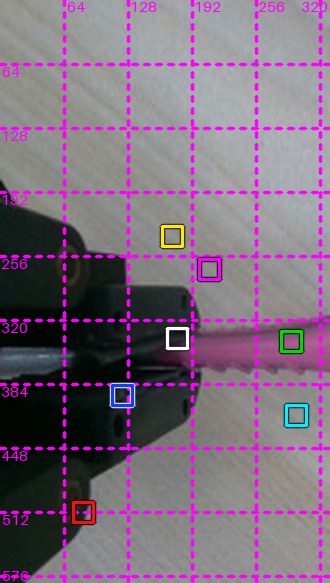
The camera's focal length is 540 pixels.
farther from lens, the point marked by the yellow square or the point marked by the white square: The point marked by the yellow square
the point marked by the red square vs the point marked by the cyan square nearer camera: The point marked by the red square
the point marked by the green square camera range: 3.5 inches
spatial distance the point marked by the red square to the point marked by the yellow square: 2.9 inches
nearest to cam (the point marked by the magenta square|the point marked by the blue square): The point marked by the blue square
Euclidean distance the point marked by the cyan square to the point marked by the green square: 1.6 inches
